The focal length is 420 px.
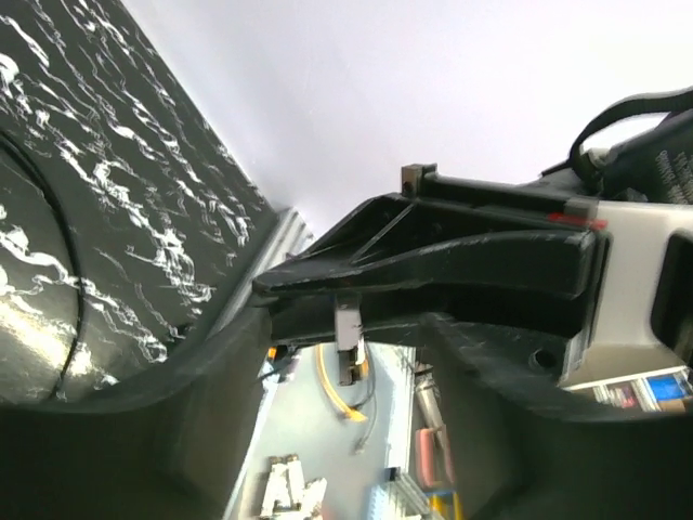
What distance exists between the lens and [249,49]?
2.275ft

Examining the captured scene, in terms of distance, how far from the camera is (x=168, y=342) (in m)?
0.510

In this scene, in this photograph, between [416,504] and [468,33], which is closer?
[468,33]

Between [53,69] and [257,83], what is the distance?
31.4cm

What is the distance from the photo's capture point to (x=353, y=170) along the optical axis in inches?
31.60

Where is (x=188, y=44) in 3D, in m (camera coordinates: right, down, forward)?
(-0.267, -0.367, 0.702)

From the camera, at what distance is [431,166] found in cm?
20.7

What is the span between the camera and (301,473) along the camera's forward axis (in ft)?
2.038

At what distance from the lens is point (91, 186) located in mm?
485

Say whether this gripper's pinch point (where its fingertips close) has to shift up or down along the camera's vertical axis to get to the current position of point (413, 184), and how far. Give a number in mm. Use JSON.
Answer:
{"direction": "up", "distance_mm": 57}

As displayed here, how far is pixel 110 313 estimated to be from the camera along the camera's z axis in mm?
457

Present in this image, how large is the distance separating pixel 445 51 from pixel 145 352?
59.8 centimetres

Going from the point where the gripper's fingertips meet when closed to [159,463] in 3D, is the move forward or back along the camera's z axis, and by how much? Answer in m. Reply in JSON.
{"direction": "back", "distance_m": 0.088}

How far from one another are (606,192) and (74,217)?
493mm

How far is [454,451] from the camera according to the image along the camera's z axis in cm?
10.0

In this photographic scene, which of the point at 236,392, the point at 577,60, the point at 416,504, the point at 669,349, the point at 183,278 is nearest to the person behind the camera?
the point at 236,392

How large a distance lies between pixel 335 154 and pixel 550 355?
0.681 meters

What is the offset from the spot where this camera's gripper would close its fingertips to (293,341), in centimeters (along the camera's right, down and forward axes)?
(-2.0, 1.2, 2.2)

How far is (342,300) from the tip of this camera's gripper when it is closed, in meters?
0.022

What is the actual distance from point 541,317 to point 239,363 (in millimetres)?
117

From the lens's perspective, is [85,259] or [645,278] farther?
[85,259]

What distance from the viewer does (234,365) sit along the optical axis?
0.329 ft

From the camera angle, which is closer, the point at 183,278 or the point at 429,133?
the point at 183,278

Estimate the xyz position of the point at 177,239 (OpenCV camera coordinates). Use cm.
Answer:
(-23.4, -3.3, 57.6)

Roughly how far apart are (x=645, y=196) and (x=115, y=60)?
652 millimetres

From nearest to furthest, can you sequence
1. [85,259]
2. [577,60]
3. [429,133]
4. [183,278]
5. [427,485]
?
[85,259] < [183,278] < [577,60] < [429,133] < [427,485]

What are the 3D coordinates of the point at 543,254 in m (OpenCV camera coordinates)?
(0.068, -0.003, 0.147)
